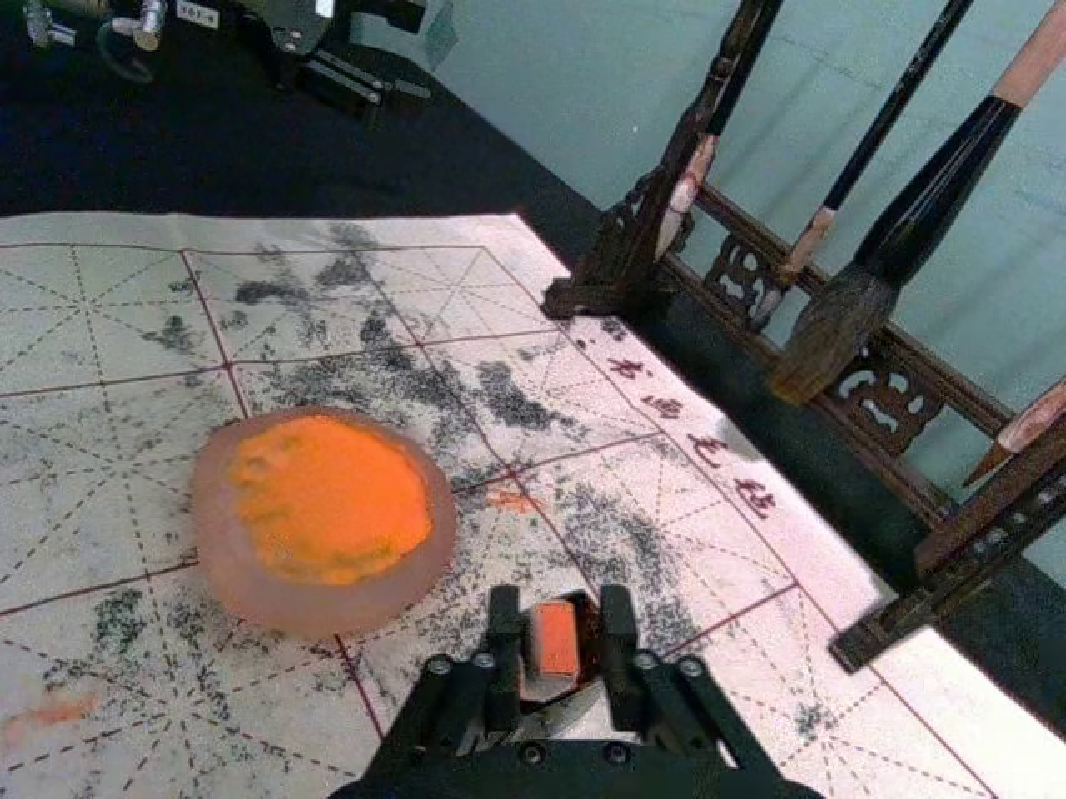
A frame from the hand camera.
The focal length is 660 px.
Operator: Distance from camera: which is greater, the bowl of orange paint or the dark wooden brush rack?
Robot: It would be the dark wooden brush rack.
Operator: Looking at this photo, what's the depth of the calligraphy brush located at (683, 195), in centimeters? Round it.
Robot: Maybe 36 cm.
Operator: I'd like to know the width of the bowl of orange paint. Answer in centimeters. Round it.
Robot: The bowl of orange paint: about 9 cm.
